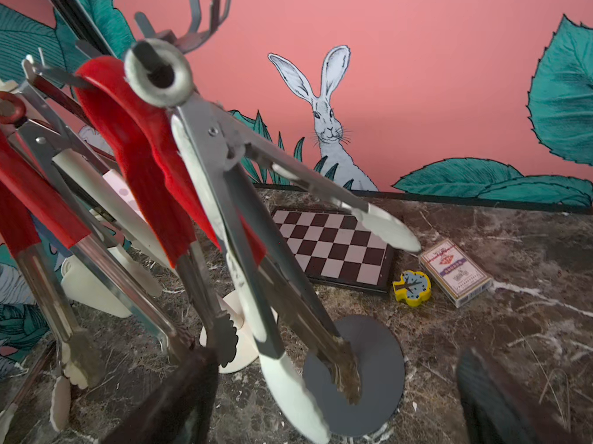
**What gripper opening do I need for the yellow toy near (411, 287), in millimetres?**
55 millimetres

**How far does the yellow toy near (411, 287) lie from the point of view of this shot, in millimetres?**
449 millimetres

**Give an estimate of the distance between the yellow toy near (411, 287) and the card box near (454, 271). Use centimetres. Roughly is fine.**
7 centimetres

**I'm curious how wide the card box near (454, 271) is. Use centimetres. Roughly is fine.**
6 centimetres

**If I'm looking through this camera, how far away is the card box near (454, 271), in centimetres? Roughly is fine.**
44 centimetres

